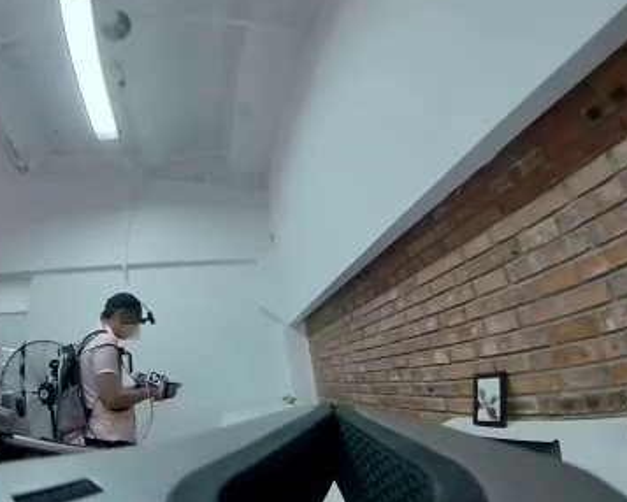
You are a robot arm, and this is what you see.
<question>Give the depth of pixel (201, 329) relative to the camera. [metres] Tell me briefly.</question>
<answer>Close to 2.22 m.</answer>
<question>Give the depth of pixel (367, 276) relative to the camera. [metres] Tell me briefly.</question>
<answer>Close to 1.29 m.</answer>
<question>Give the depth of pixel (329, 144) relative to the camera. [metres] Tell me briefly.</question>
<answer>Close to 1.36 m.</answer>
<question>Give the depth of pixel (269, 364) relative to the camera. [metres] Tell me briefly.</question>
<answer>Close to 2.22 m.</answer>
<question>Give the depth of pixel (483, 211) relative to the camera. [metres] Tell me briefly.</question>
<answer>Close to 0.67 m.</answer>
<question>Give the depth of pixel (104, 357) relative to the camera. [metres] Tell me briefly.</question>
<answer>Close to 1.12 m.</answer>
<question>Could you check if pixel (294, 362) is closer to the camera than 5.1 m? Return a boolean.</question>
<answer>True</answer>
